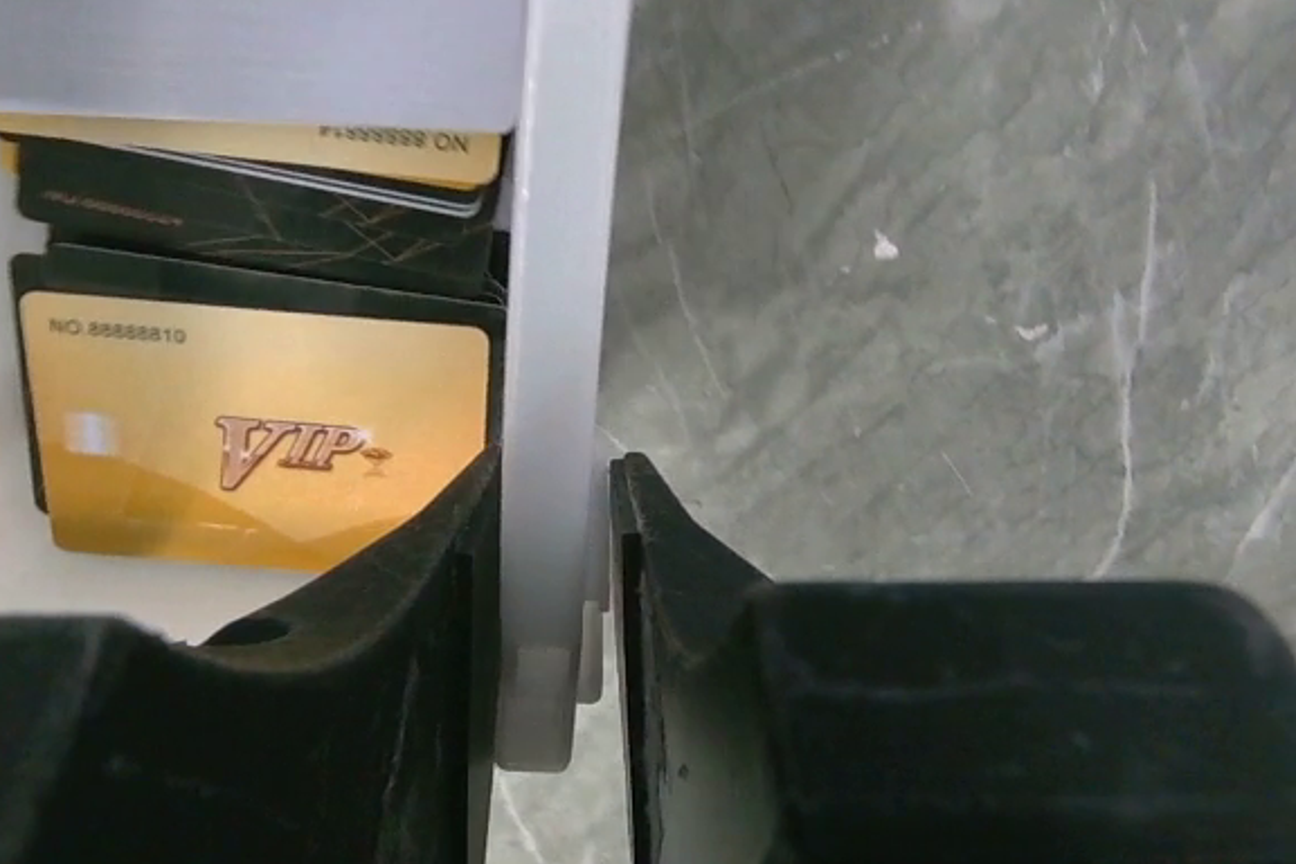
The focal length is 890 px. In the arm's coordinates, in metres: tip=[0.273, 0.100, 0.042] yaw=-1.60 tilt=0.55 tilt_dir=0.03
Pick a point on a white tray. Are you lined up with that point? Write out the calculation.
White tray: pixel (563, 165)
Where the gripper would land: (581, 460)
Gap right in the picture ≈ -0.002 m
Gap up in the picture ≈ 0.052 m
Picture right, in the arm's axes = (cos(yaw), sin(yaw)) = (cos(-1.60), sin(-1.60)) = (-0.029, -1.000)
Picture up, in the arm's axes = (-sin(yaw), cos(yaw)) = (1.000, -0.029)
Move = gap right * picture right + gap up * picture up = -0.002 * (-0.029, -1.000) + 0.052 * (1.000, -0.029) = (0.052, 0.000) m
Goal = tip + move = (0.273, 0.100) + (0.052, 0.000) = (0.325, 0.100) m
Length of the move = sqrt(0.052^2 + 0.000^2) = 0.052 m
Lined up (within 0.02 m)? 0.052 >= 0.02, so no
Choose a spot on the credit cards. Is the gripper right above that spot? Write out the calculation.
Credit cards: pixel (257, 437)
Where the gripper would land: (581, 460)
Gap right in the picture ≈ -0.061 m
Gap up in the picture ≈ -0.002 m
Picture right, in the arm's axes = (cos(yaw), sin(yaw)) = (cos(-1.60), sin(-1.60)) = (-0.029, -1.000)
Picture up, in the arm's axes = (-sin(yaw), cos(yaw)) = (1.000, -0.029)
Move = gap right * picture right + gap up * picture up = -0.061 * (-0.029, -1.000) + (-0.002) * (1.000, -0.029) = (0.000, 0.061) m
Goal = tip + move = (0.273, 0.100) + (0.000, 0.061) = (0.273, 0.161) m
Length of the move = sqrt(0.000^2 + 0.061^2) = 0.061 m
Lined up (within 0.02 m)? 0.061 >= 0.02, so no
